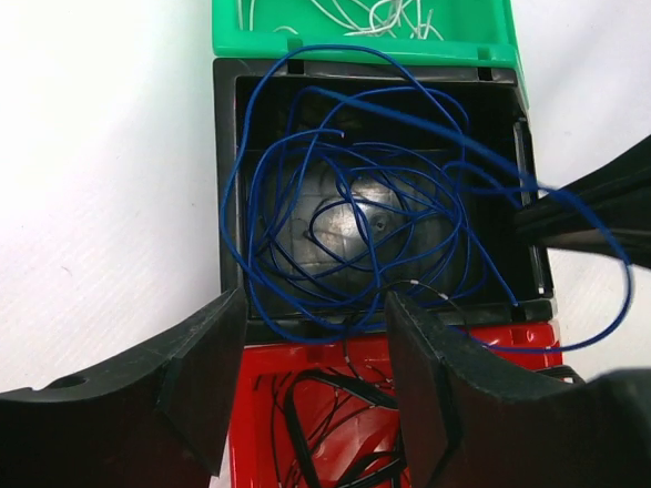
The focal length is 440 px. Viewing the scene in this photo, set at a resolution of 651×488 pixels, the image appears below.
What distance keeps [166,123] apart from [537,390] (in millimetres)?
248

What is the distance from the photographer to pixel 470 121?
0.24 m

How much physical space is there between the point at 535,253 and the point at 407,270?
2.81 inches

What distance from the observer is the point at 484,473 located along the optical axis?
59mm

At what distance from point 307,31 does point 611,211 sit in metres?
0.22

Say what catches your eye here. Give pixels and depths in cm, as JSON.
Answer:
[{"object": "red bin", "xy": [263, 367], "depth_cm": 16.9}, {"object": "green bin", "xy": [396, 56], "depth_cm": 19.9}, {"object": "black bin", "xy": [227, 201], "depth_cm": 17.6}]

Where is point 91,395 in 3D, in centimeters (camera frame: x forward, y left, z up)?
(6.3, 3.4, -2.2)

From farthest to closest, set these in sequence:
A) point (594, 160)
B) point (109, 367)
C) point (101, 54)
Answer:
point (594, 160) > point (101, 54) > point (109, 367)

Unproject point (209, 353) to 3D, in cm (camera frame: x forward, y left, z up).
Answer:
(10.6, 2.8, -2.7)

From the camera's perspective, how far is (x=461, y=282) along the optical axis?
258 mm

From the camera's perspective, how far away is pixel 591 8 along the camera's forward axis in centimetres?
32.1

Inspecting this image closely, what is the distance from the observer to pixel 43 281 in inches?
9.13

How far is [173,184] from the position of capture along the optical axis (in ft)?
0.82

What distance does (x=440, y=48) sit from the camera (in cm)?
20.3

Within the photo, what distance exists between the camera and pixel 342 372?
0.19 m

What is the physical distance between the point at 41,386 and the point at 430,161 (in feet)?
0.82

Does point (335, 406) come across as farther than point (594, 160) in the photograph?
No

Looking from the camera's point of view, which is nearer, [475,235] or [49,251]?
[49,251]
